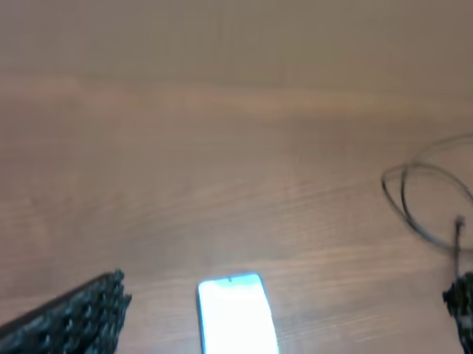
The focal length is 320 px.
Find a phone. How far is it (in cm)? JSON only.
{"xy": [234, 308], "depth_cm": 35.3}
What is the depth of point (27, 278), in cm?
32.2
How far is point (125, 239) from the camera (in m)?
0.374
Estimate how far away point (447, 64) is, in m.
0.755
